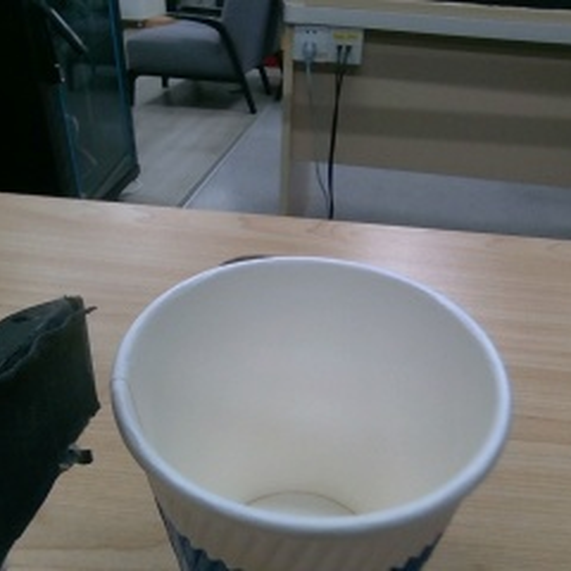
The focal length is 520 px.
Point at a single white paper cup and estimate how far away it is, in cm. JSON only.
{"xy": [312, 367], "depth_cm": 14.9}
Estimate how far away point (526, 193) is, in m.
2.275
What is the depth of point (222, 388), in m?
0.141
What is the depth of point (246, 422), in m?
0.152
